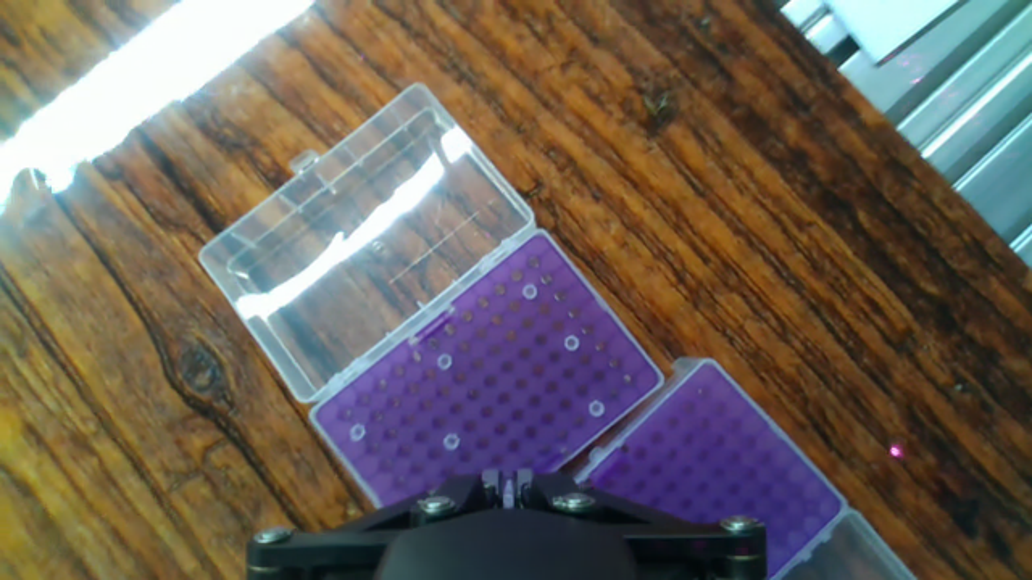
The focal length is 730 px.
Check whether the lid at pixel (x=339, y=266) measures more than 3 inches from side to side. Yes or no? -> yes
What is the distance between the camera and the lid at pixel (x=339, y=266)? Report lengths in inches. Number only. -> 13.5
